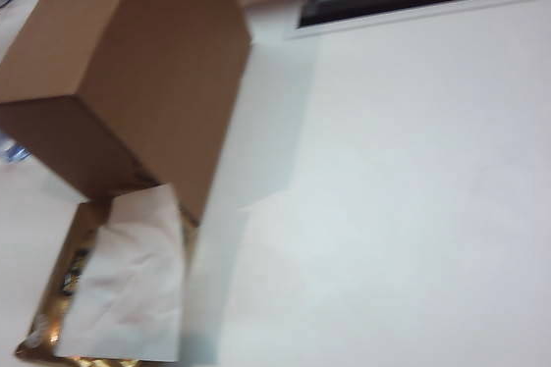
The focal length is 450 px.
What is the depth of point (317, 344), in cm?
32.4
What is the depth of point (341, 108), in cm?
42.3
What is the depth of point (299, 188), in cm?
39.5
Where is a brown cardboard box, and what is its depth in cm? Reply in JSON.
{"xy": [115, 83], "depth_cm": 29.4}
